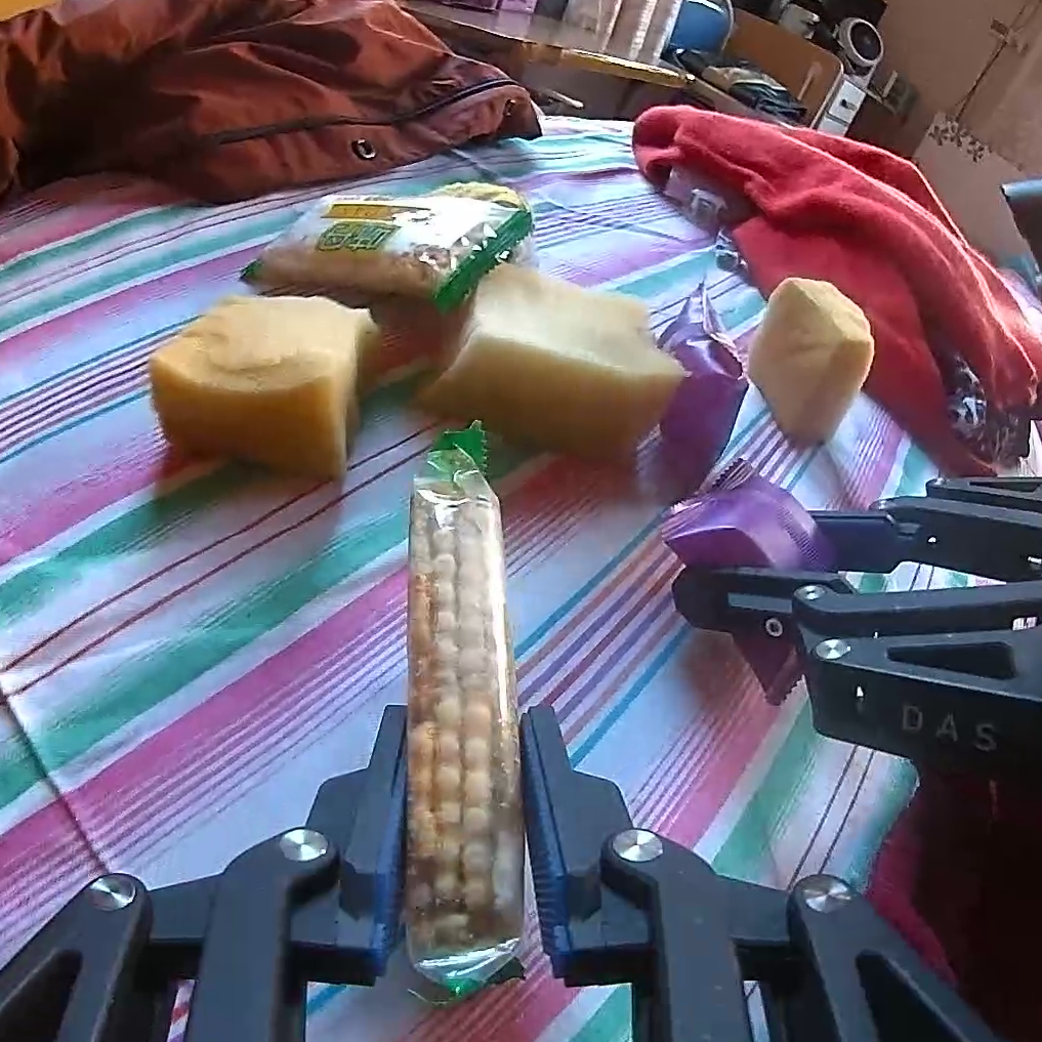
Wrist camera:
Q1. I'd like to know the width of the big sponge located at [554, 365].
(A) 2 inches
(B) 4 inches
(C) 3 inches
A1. (C) 3 inches

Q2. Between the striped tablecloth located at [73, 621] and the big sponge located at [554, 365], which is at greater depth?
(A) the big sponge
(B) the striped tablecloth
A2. (A) the big sponge

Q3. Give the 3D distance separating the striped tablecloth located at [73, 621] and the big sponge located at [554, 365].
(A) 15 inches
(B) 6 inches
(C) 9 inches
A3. (B) 6 inches

